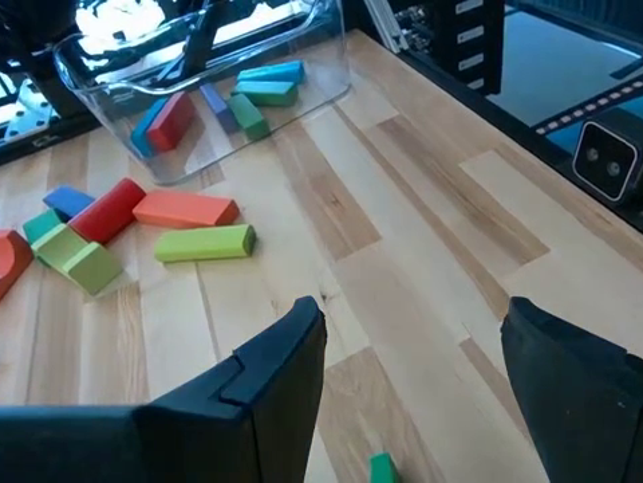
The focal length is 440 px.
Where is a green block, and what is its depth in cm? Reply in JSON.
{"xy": [251, 120], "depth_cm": 42.1}
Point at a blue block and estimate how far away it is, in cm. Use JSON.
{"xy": [286, 73], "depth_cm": 41.5}
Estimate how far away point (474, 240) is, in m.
0.298
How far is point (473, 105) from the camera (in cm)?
40.8
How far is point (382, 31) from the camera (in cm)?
51.4
